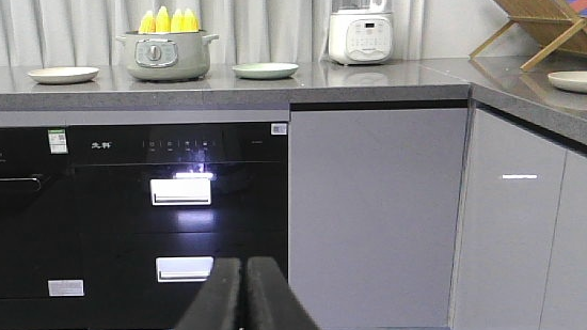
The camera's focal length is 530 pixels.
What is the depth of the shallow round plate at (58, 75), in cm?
143.4
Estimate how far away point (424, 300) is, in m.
1.54
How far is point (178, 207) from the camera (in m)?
1.46
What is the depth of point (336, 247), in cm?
148.7
